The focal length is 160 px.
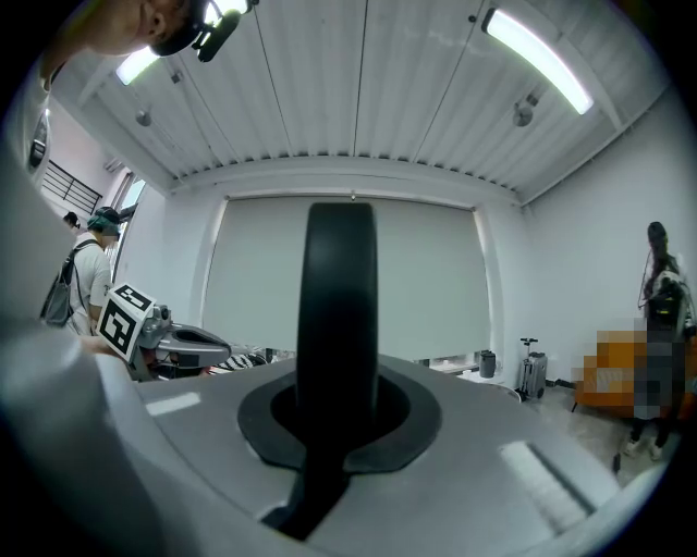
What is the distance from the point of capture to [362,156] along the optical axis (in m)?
1.705

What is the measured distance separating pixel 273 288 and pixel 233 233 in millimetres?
932

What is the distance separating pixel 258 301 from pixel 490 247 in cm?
285.3

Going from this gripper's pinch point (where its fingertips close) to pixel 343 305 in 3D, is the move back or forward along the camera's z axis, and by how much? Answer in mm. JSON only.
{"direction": "back", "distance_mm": 44}

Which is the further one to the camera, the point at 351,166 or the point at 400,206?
the point at 400,206

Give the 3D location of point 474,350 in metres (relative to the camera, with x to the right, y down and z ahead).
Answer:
(1.498, 0.935, 1.543)

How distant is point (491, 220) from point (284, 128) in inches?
106.96

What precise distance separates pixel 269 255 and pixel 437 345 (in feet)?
6.884

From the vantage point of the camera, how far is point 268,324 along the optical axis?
5.144 feet

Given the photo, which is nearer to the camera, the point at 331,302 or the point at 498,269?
the point at 331,302

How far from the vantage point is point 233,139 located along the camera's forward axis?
1341 millimetres

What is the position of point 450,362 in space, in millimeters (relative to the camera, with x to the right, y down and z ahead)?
(1320, 1171, 1746)

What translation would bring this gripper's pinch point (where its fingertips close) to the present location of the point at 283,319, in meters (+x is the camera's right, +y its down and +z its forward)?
(-0.647, 0.435, 1.479)

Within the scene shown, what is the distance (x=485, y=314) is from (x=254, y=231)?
118.20 inches

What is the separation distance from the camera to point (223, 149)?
1431 millimetres

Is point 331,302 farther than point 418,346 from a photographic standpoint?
No

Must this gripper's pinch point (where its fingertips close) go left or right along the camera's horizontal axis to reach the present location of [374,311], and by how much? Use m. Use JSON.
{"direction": "right", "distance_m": 0.018}

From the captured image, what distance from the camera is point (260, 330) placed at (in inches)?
61.13

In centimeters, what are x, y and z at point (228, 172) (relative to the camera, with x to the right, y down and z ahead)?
(-155.3, -129.8, 166.3)

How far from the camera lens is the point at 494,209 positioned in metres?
1.752

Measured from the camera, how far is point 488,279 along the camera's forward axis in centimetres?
172.2

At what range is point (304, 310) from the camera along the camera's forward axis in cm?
6.3

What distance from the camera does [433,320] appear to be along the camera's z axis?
63.87 inches

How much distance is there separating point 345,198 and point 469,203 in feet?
5.595

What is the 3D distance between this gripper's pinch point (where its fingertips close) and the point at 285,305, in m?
1.661
